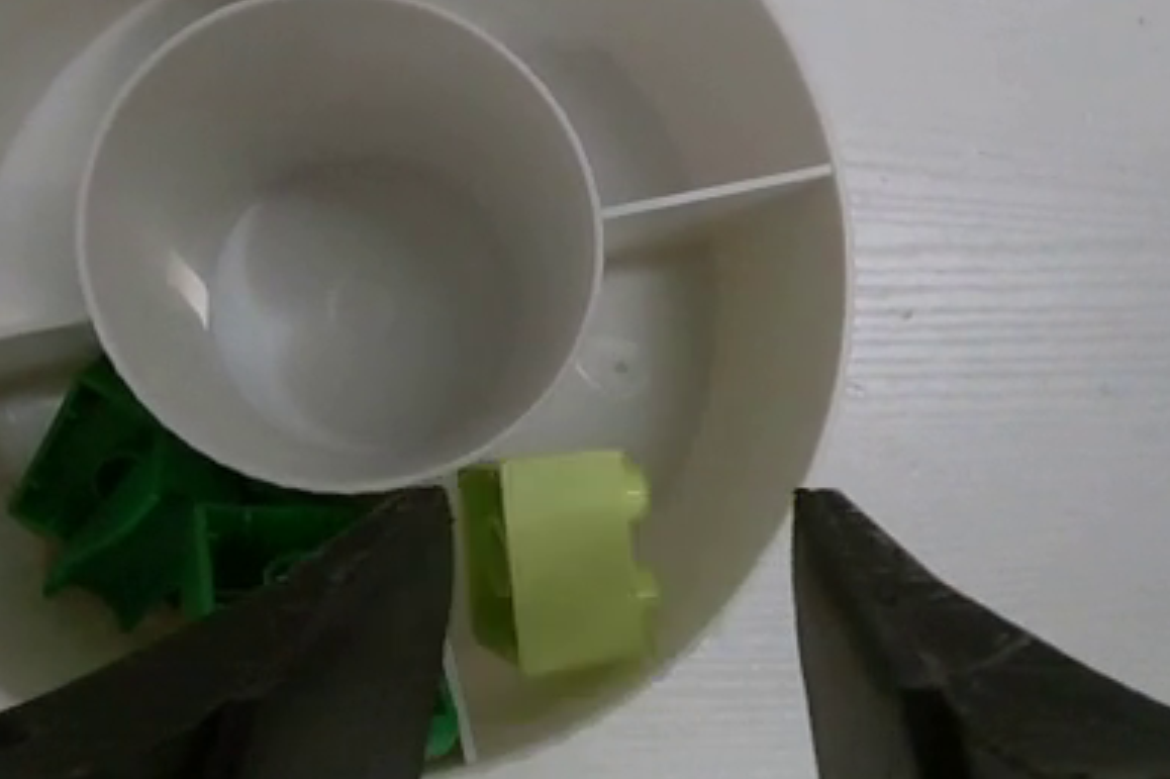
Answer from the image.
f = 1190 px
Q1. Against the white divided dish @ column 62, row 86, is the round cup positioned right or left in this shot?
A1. Right

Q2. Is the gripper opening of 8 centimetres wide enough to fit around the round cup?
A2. Yes

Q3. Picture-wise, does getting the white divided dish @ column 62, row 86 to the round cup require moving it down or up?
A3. Down

